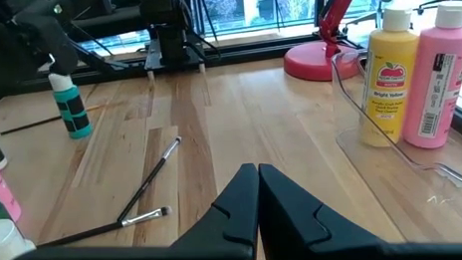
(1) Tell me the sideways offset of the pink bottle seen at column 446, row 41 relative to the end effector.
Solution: 20.8 cm right, roughly.
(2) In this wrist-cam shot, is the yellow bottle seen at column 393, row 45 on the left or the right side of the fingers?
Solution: Right, as far as I can tell.
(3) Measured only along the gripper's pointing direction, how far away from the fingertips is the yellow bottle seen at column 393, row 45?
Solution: 24.5 cm.
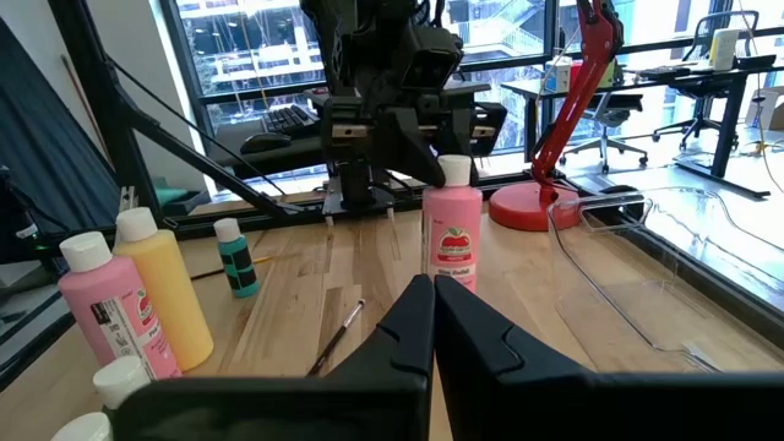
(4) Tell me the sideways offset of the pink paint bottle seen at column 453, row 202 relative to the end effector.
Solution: 3.1 cm right, roughly.
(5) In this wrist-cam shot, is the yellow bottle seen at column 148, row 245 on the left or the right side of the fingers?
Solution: Left, as far as I can tell.
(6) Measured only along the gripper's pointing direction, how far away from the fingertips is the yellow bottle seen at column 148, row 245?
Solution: 22.0 cm.
